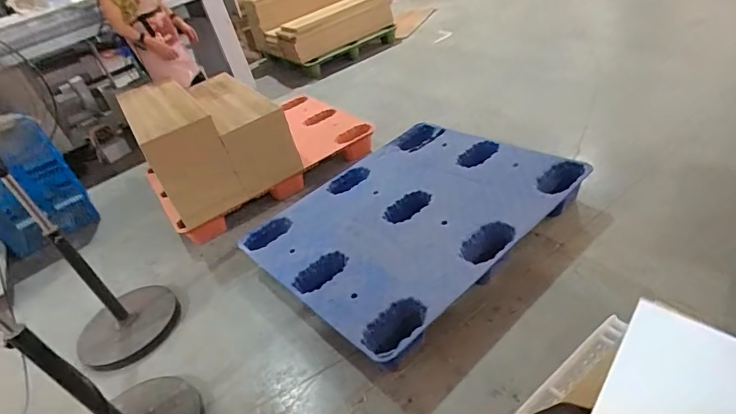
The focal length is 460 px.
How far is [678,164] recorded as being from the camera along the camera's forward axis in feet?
6.841

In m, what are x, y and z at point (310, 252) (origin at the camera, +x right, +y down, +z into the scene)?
(-0.230, 0.182, 1.846)

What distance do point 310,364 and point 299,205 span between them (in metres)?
0.775

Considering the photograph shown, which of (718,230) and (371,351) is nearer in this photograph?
(371,351)

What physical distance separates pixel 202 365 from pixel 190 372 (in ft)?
0.164

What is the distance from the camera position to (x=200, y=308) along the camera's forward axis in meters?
2.042

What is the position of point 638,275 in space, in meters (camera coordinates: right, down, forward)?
(0.917, 0.232, 1.565)

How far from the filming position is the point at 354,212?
194.4cm

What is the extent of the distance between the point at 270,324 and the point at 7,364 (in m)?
0.966

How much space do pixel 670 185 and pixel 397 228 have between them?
3.968 ft

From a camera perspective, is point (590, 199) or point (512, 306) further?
point (590, 199)

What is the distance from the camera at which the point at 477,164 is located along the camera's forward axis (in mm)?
2080

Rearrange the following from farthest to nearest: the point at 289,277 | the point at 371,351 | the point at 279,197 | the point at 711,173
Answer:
the point at 279,197 > the point at 711,173 > the point at 289,277 > the point at 371,351

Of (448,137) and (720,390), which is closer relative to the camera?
(720,390)

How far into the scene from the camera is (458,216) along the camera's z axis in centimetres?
180.4

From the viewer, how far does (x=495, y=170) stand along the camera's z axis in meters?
2.014

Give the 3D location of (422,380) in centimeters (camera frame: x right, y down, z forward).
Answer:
(17.1, 54.6, 145.3)

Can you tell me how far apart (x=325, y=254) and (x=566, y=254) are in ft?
2.951

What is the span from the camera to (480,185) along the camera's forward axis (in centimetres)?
196.2

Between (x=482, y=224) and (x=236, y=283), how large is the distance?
3.560 ft

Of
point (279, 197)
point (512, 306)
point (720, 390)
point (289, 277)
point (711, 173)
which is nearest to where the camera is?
point (720, 390)

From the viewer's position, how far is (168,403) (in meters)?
1.535

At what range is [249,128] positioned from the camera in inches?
86.17
